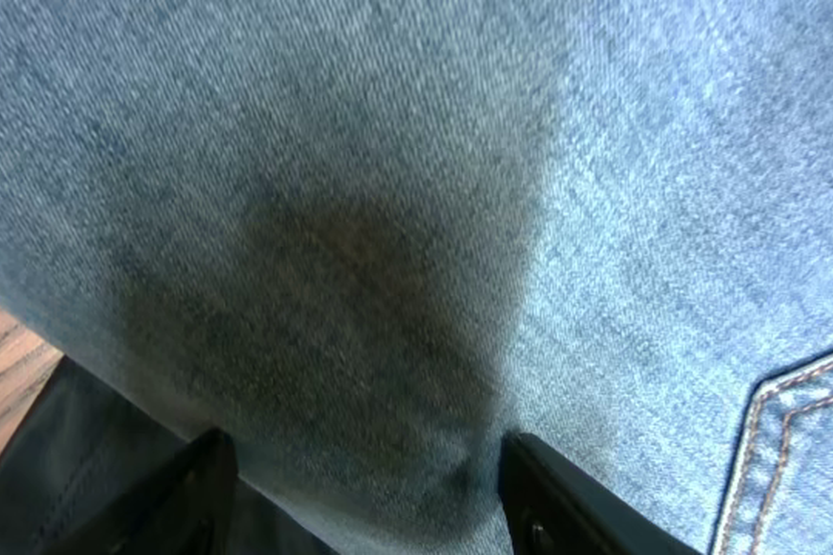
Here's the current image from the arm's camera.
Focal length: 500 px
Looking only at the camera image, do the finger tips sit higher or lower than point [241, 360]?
lower
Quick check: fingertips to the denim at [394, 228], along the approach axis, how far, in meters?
0.013 meters
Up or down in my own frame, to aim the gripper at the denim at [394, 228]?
up
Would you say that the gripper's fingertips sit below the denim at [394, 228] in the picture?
yes
